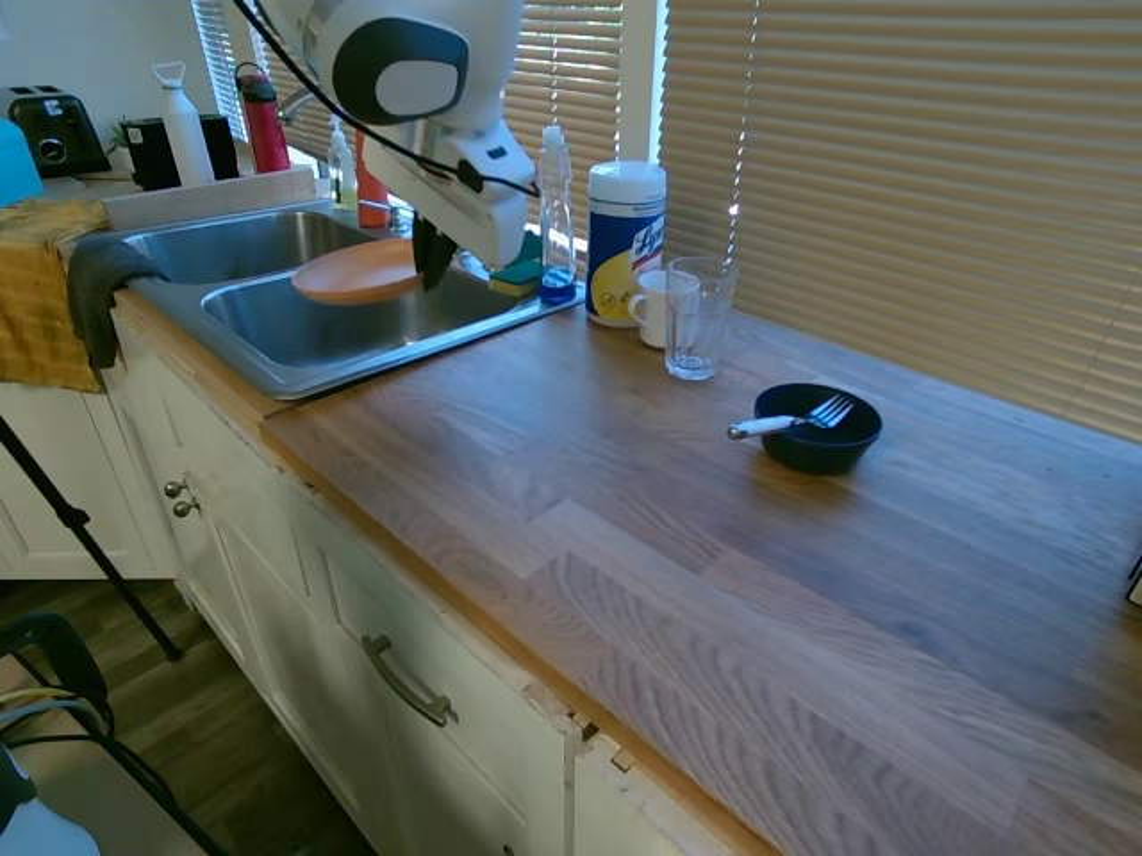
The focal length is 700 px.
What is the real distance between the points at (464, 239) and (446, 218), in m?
0.028
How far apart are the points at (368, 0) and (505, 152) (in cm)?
17.3
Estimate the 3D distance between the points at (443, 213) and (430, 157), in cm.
6.9
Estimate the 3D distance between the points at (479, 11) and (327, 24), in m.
0.114
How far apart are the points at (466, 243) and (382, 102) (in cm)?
18.1
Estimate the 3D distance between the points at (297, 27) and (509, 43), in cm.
16.3
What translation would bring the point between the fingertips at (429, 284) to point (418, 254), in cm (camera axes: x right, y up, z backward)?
-0.5, 2.6, 3.3
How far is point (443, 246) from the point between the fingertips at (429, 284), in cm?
7.4
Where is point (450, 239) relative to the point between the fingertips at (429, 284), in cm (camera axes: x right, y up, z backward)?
3.6, 3.3, 6.7
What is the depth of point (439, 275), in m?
0.785
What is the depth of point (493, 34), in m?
0.557
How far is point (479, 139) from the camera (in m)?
0.626
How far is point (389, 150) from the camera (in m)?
0.705
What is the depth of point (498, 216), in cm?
64.4
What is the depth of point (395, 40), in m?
0.504
